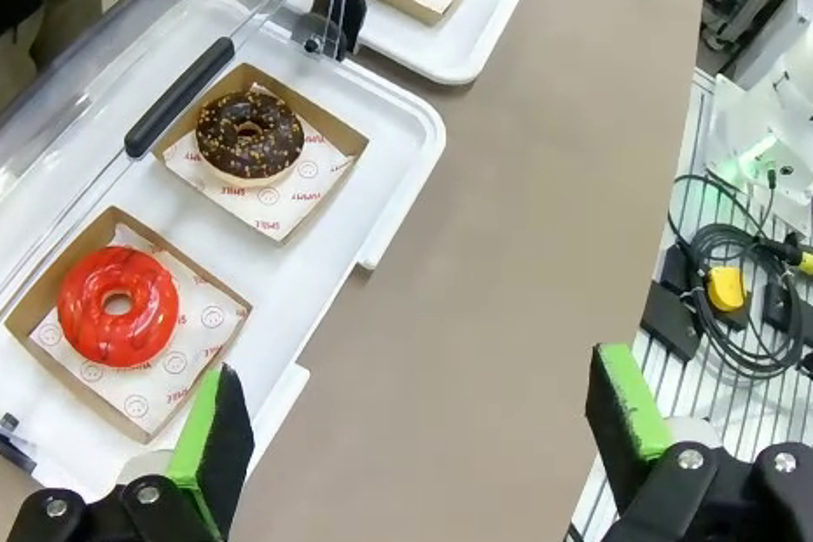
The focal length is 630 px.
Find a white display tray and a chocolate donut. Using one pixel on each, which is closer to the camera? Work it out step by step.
White display tray: pixel (289, 280), depth ≈ 50.2 cm
Chocolate donut: pixel (247, 132), depth ≈ 55.9 cm
Compare the depths: 50.2 < 55.9
Closer to the camera: white display tray
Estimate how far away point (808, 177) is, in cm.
82.7
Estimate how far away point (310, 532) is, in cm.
41.3
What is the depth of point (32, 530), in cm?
8.1
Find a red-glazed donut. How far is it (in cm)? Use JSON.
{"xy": [130, 340], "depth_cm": 42.1}
